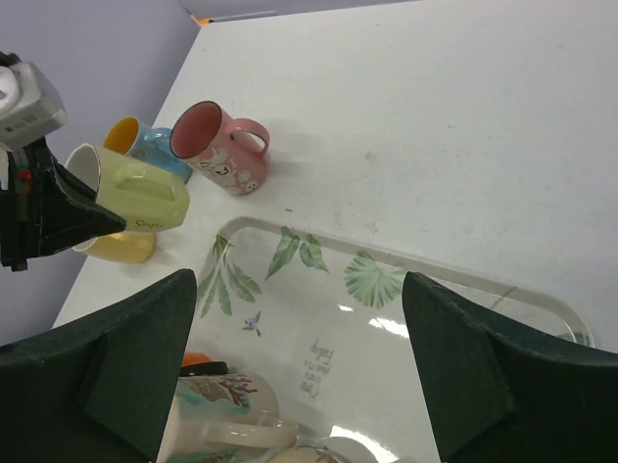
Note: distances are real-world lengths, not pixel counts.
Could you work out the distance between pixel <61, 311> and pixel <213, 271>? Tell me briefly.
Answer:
Roughly 35.5 cm in a straight line.
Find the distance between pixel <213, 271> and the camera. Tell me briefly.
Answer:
It's about 54.5 cm away.
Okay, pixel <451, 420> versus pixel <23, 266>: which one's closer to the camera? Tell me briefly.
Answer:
Going with pixel <451, 420>.
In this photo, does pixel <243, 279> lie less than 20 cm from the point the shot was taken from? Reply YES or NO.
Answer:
NO.
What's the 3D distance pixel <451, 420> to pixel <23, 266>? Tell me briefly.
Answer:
32.7 cm
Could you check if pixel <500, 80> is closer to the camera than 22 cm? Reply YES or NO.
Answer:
NO.
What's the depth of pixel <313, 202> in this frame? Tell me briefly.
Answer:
It's roughly 51.3 cm from the lens.
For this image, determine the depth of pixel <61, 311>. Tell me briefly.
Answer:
It's roughly 68.8 cm from the lens.
